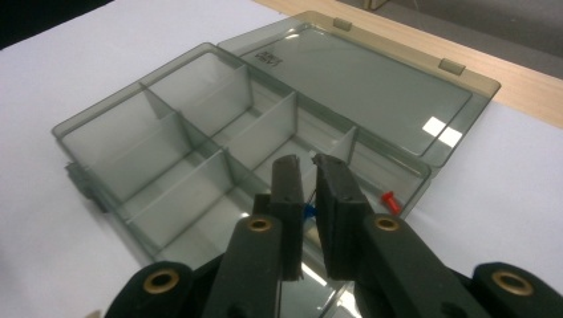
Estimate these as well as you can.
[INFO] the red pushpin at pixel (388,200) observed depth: 18 cm
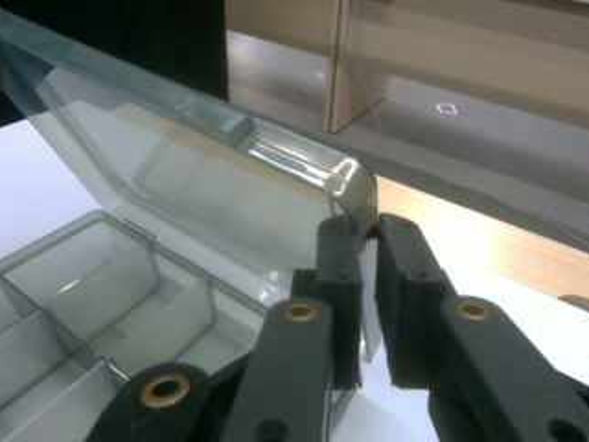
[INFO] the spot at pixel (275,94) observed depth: 211 cm
